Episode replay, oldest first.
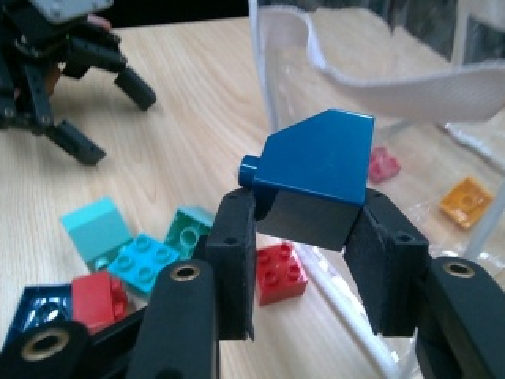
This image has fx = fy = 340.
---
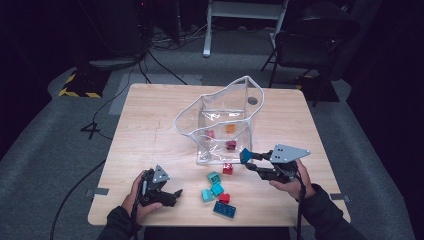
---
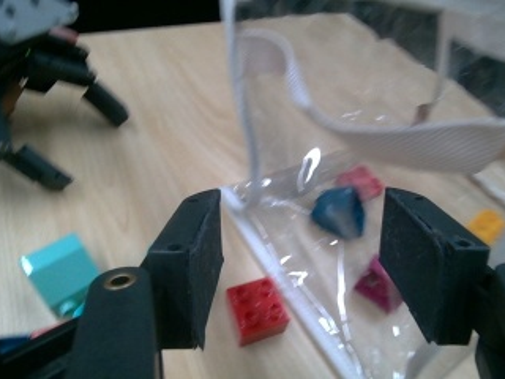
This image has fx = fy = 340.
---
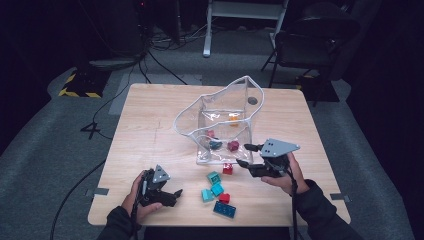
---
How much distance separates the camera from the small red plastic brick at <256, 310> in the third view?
20.9 centimetres
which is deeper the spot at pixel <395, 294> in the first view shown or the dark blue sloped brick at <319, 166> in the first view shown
The dark blue sloped brick at <319, 166> in the first view shown
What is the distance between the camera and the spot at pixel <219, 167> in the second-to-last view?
31.2 centimetres
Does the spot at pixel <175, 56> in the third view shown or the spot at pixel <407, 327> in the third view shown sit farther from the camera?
The spot at pixel <175, 56> in the third view shown
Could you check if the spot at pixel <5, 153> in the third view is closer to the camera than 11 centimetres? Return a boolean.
False
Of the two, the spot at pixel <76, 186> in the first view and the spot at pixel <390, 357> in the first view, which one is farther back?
The spot at pixel <76, 186> in the first view
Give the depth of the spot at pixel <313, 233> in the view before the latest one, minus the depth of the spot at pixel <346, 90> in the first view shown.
10.7 centimetres
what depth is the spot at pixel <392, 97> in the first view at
14.5 centimetres
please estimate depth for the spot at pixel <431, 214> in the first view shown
28.3 centimetres
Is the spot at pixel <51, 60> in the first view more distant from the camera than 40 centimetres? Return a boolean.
False
